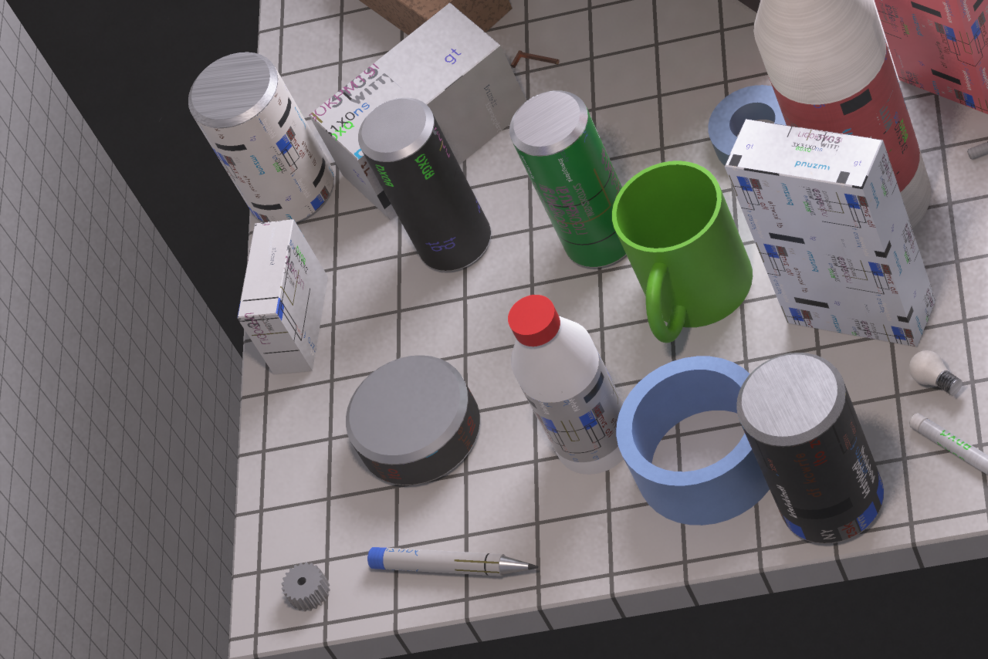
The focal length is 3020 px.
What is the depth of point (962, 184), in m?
1.991
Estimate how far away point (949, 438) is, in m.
1.870
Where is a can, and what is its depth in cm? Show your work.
Pixel: (810, 447)
Opposite edges: (760, 467), (861, 428)
Size in pixels = √((861 - 760)² + (467 - 428)²) = 108 px
Actual size ≈ 6.5 cm
Distance = focal length · actual size / size in pixels = 3020 · 6.5 / 108 = 181.8 cm
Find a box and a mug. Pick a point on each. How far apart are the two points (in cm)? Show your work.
Box: pixel (282, 296), depth ≈ 202.8 cm
Mug: pixel (689, 268), depth ≈ 193.9 cm
Gap across the image ≈ 26.8 cm
Depth gap = 202.8 - 193.9 = 8.9 cm
Straight-line distance = √(gap across the image² + depth gap²) = √(26.8² + 8.9²) = 28.2 cm
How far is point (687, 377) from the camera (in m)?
1.919
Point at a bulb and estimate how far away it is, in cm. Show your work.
Pixel: (933, 372)
Opposite edges: (914, 355), (953, 395)
Size in pixels = √((953 - 914)² + (395 - 355)²) = 56 px
Actual size ≈ 3.5 cm
Distance = focal length · actual size / size in pixels = 3020 · 3.5 / 56 = 188.8 cm
